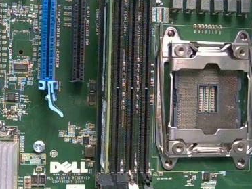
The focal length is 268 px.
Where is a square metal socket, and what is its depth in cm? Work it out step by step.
Position in the image: (208, 97)
Opposite edges: (206, 42), (207, 157)
Size in pixels = sqrt((207 - 206)**2 + (157 - 42)**2) = 115 px
Real size ~ 8.3 cm
Distance from the camera = focal length * real size / size in pixels = 268 * 8.3 / 115 = 19.3 cm
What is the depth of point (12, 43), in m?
0.186
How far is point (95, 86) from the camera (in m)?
0.191
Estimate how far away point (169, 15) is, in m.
0.196
